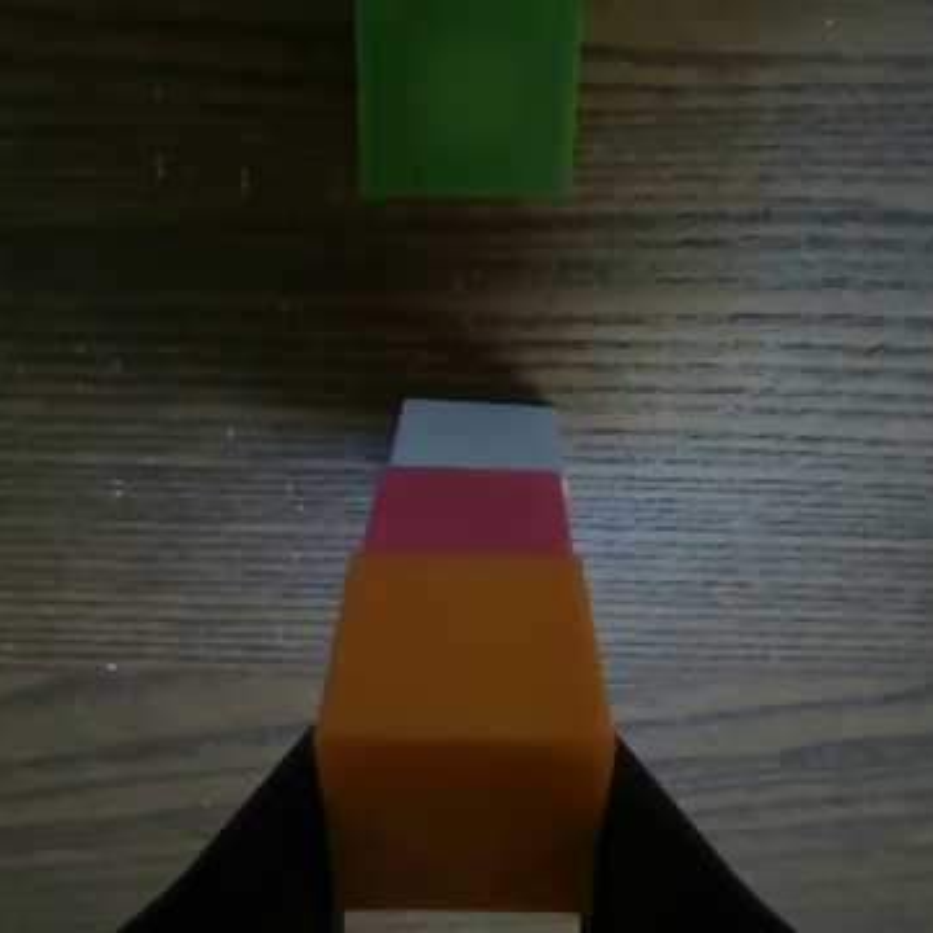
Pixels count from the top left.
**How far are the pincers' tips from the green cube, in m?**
0.083

